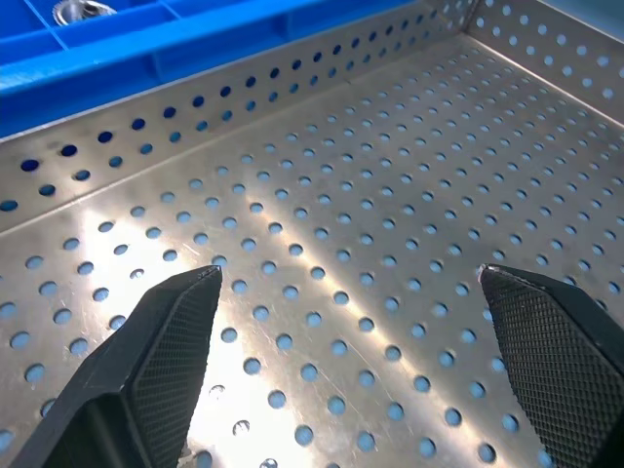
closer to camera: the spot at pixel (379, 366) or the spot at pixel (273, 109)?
spot at pixel (379, 366)
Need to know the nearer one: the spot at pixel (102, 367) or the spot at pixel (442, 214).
spot at pixel (102, 367)
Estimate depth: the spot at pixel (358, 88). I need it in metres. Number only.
0.266
